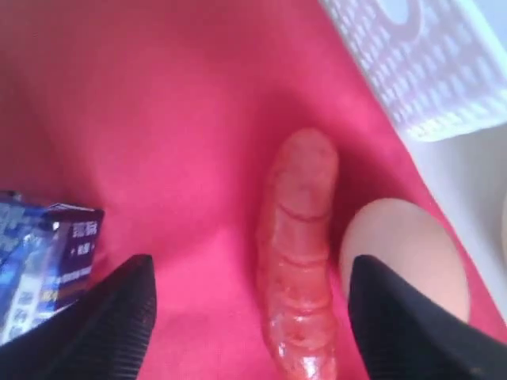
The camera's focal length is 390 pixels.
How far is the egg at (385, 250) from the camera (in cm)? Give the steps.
Actual span ~ 4.0 cm
Edges: (342, 242), (463, 266)
Span in the image = sqrt((463 - 342)**2 + (266 - 242)**2) = 123 px
Distance = focal length * actual span / span in the image = 390 * 4.0 / 123 = 12.7 cm
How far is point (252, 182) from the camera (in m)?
0.162
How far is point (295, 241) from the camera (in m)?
0.142
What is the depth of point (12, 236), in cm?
12.1
